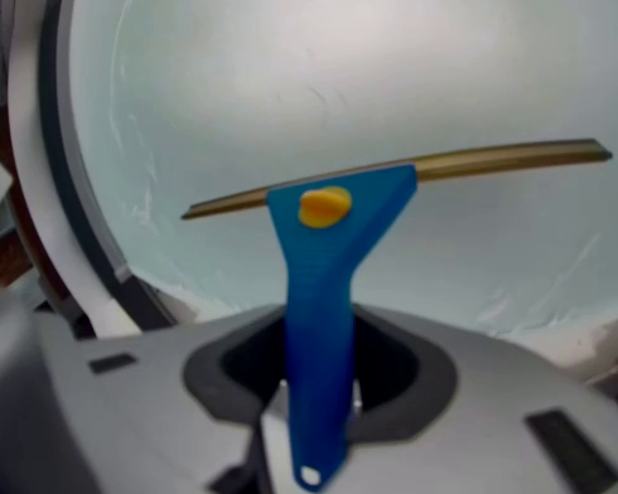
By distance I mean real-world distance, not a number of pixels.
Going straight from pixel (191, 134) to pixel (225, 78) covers 65 mm.
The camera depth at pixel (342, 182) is 106 mm.
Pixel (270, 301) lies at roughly 241 mm from the camera.
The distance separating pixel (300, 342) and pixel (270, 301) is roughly 162 mm.
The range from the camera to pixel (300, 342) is 88 mm.
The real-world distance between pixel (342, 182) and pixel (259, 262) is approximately 133 mm.
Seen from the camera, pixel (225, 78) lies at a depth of 101 mm.
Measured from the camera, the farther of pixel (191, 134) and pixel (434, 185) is pixel (191, 134).
